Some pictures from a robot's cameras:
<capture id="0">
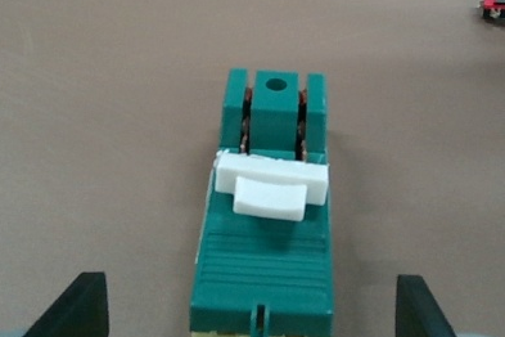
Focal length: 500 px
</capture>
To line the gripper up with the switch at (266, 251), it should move 0.005 meters to the right and 0.019 meters up.
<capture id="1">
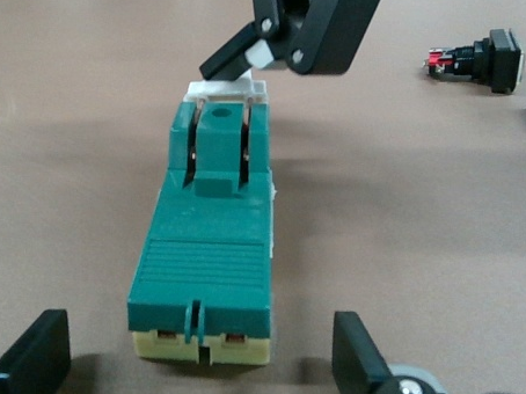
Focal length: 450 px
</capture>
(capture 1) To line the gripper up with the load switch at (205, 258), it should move 0.003 meters to the right and 0.035 meters up.
